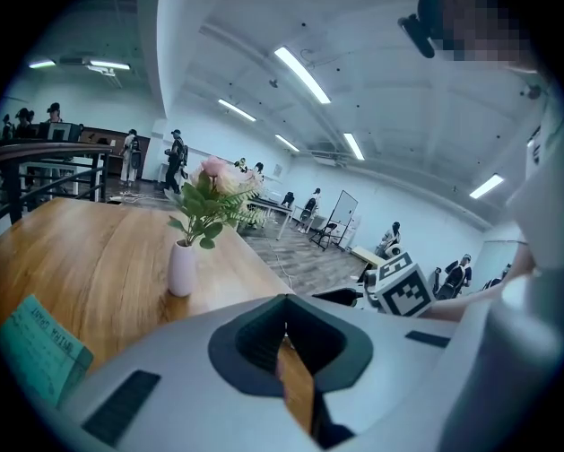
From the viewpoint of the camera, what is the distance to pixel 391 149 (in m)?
3.015

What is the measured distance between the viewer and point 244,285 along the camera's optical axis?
36.6cm

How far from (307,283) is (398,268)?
1836 millimetres

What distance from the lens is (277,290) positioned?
0.403 meters

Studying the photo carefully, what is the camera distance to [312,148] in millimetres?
5013

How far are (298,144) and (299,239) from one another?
403.8 centimetres

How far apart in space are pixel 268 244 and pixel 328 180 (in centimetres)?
385.6

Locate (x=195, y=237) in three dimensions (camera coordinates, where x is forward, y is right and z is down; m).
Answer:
(0.231, -0.165, 0.021)

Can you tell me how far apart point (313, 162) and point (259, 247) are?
15.738 ft

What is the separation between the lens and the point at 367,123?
8.595 ft

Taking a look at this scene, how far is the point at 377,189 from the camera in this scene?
391.2cm

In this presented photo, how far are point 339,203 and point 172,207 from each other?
4052 mm

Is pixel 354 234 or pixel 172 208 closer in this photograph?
pixel 172 208

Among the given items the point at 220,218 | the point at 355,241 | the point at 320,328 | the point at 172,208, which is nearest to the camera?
the point at 320,328

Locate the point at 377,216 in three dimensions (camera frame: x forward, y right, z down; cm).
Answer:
(378.1, 302.3, -30.2)

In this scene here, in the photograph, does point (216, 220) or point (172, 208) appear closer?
point (216, 220)

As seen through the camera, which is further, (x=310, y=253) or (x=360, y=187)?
(x=360, y=187)

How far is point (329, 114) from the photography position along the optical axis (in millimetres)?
2932

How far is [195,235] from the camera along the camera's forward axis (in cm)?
22.8

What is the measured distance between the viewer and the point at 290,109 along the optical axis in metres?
3.327

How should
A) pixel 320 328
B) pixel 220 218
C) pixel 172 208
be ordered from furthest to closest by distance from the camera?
pixel 172 208 → pixel 220 218 → pixel 320 328

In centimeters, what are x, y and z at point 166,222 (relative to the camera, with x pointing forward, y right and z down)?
(48.9, -50.9, -1.4)

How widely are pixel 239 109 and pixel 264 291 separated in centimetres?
471.8
